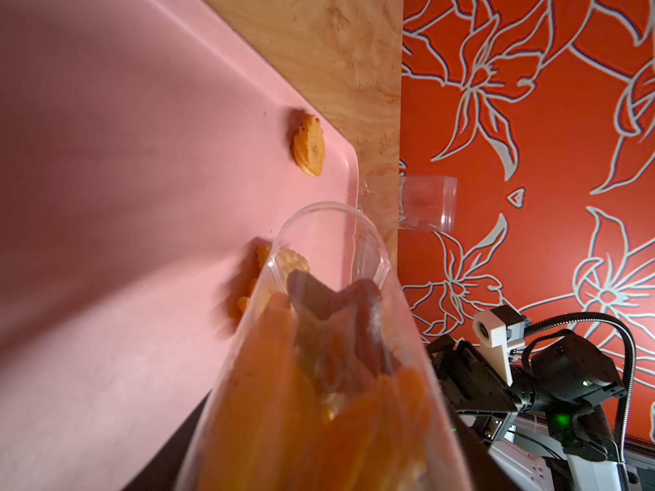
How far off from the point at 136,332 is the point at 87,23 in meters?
0.10

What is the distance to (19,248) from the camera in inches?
2.98

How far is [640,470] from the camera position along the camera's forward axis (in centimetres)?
72.2

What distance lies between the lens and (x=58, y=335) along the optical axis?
86mm

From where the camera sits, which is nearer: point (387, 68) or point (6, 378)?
point (6, 378)

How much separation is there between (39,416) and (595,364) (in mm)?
508

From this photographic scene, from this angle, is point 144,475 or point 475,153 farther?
point 475,153

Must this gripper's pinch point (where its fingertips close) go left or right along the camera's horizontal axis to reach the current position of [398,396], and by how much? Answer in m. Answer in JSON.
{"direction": "right", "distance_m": 0.022}

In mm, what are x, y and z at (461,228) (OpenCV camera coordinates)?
(342, -42, 717)

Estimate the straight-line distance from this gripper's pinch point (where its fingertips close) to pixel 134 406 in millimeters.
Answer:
79

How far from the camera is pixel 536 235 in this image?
65.4cm

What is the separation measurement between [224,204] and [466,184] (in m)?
0.67

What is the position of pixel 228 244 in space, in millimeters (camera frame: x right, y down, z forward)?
(-56, 0, 152)

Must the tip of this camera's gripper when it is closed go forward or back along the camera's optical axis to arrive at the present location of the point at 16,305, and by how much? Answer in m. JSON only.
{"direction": "back", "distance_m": 0.020}

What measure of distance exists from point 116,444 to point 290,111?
0.640 feet

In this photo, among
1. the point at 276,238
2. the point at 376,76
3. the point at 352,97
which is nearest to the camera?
the point at 276,238

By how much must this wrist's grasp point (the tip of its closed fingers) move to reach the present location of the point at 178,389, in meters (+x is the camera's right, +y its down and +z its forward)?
(-0.068, 0.016, 0.033)

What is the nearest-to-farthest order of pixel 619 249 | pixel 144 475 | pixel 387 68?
pixel 144 475 < pixel 387 68 < pixel 619 249

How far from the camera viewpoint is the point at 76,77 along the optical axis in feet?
0.27

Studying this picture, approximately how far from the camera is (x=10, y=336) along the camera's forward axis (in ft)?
0.25

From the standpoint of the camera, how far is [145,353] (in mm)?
114

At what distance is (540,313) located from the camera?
2.336 ft

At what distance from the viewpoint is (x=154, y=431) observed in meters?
0.12

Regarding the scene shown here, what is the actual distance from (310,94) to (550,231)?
67.0 centimetres

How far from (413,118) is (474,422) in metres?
0.59

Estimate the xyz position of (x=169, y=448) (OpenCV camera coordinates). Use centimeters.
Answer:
(-3.7, 4.4, 6.4)
